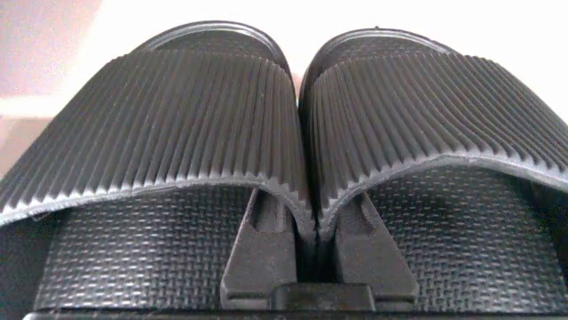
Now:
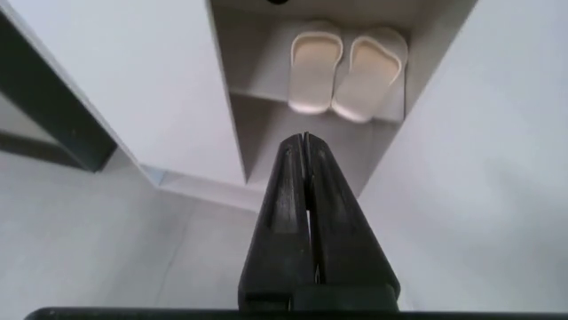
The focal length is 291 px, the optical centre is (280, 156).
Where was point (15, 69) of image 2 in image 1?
out of view
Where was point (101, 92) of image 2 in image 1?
out of view
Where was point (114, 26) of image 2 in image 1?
out of view
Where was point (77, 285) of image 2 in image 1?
out of view
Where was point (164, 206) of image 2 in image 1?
out of view
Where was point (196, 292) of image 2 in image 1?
out of view
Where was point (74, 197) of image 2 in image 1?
out of view
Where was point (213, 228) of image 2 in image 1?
out of view
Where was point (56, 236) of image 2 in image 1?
out of view
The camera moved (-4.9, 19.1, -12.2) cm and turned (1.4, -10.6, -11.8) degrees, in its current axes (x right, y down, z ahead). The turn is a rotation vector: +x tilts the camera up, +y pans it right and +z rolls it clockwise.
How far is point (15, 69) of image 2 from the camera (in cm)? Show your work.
In image 1: out of view, so can't triangulate
Depth by eye ≈ 62.3 cm
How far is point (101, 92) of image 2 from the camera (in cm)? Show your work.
In image 1: out of view, so can't triangulate
Depth by eye ≈ 50.8 cm
